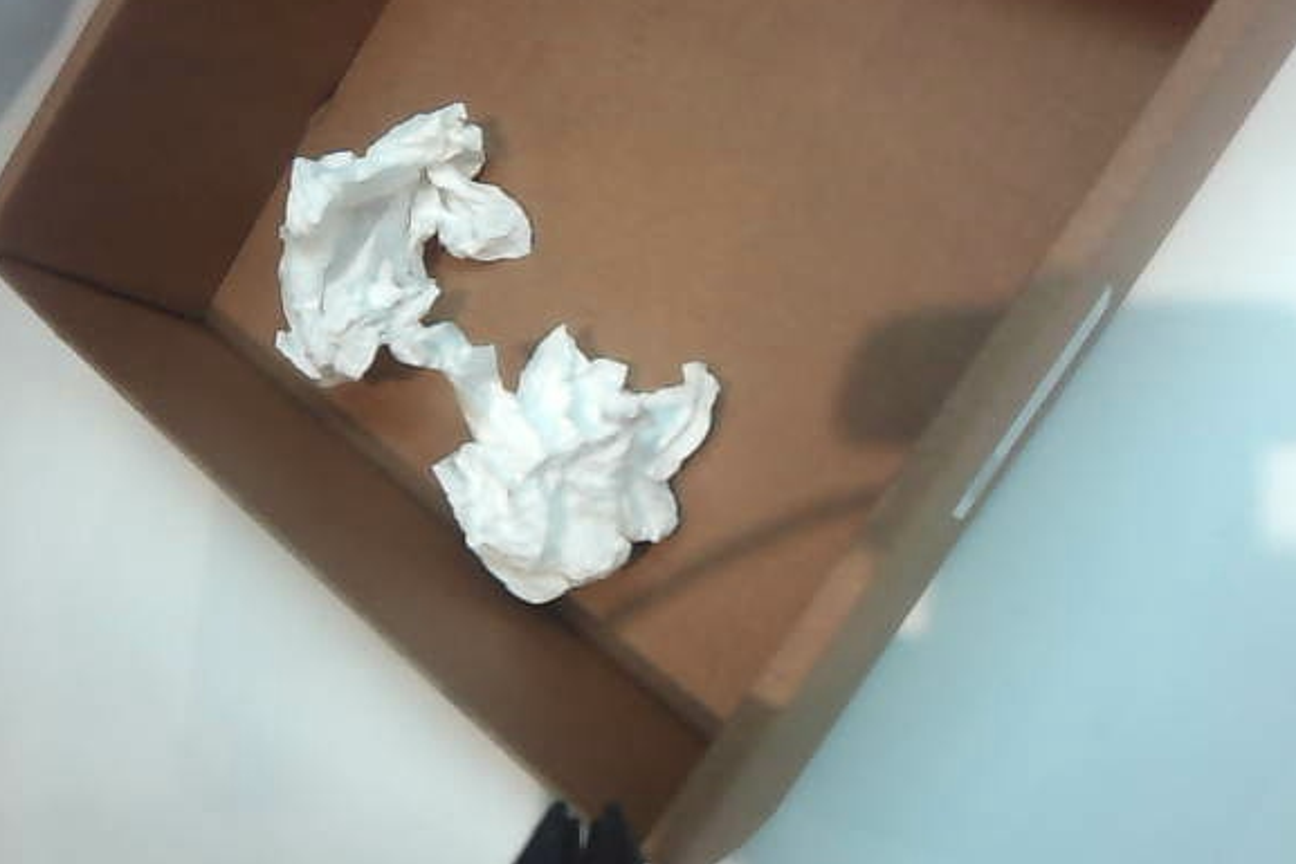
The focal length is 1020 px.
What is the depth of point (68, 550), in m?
0.283
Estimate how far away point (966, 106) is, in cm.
20.5
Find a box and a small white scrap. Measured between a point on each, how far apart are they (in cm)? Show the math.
Box: pixel (861, 162), depth ~ 21.1 cm
Small white scrap: pixel (362, 216), depth ~ 22.5 cm
Offset in the image plane ~ 10.7 cm
Depth offset = 22.5 - 21.1 = 1.4 cm
Straight-line distance = sqrt(offset in the image plane**2 + depth offset**2) = sqrt(10.7**2 + 1.4**2) = 10.8 cm
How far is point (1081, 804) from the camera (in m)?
0.182
